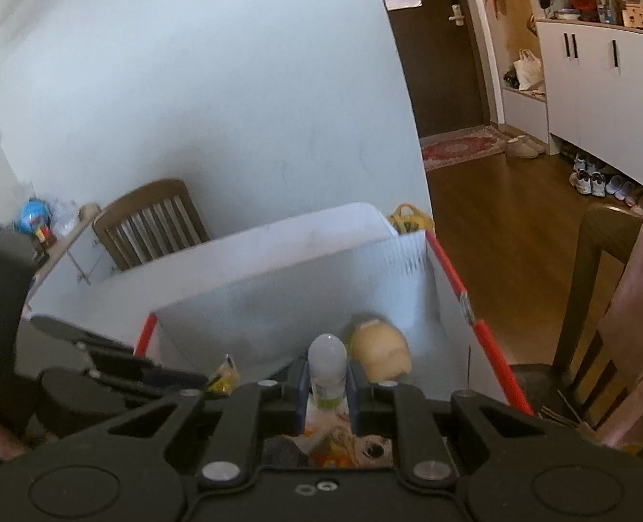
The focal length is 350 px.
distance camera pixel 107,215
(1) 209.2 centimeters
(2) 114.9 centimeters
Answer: (2)
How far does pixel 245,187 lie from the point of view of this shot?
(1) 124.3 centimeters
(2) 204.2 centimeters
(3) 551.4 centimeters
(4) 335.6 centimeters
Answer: (1)
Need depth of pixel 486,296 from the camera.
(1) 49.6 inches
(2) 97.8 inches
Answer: (1)
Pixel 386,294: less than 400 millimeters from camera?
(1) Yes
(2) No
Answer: (1)
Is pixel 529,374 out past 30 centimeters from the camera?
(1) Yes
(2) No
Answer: (1)
